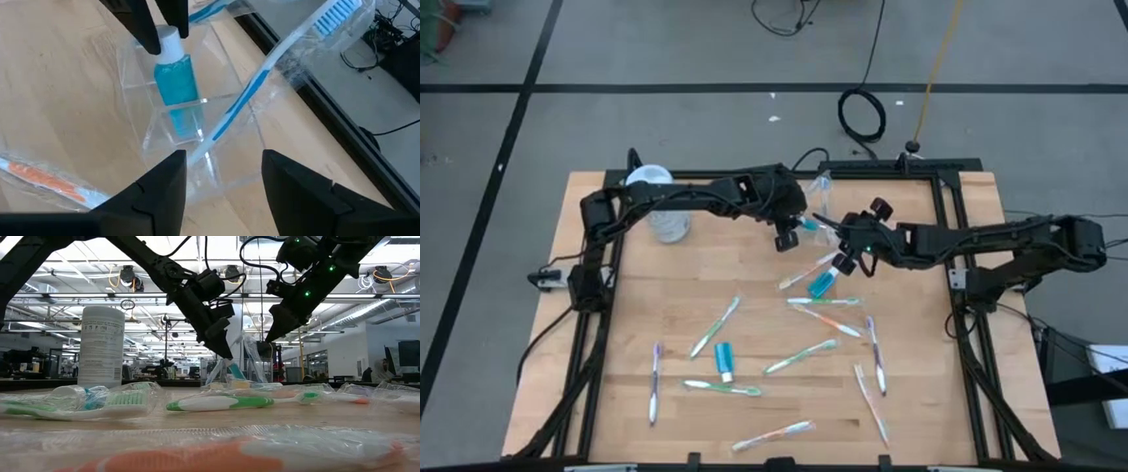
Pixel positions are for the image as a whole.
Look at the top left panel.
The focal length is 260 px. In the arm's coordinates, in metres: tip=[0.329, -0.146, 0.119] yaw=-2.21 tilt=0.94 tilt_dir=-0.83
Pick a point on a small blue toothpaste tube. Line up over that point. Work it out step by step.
Small blue toothpaste tube: at (175, 81)
Spot straight below the gripper: (171, 217)
Error right in the picture ≈ -0.011 m
Error up in the picture ≈ 0.092 m
Picture right, in the arm's axes = (cos(yaw), sin(yaw)) = (cos(-2.21), sin(-2.21)) = (-0.597, -0.803)
Picture up, in the arm's axes = (-sin(yaw), cos(yaw)) = (0.803, -0.597)
Move = error right × picture right + error up × picture up = -0.011 × (-0.597, -0.803) + 0.092 × (0.803, -0.597) = (0.080, -0.046) m
Target = tip + move = (0.329, -0.146) + (0.080, -0.046) = (0.409, -0.192) m
Distance to move = √(0.080² + (-0.046)²) = 0.092 m
Lined up before the move (within 0.02 m)? 0.092 ≥ 0.02, so no
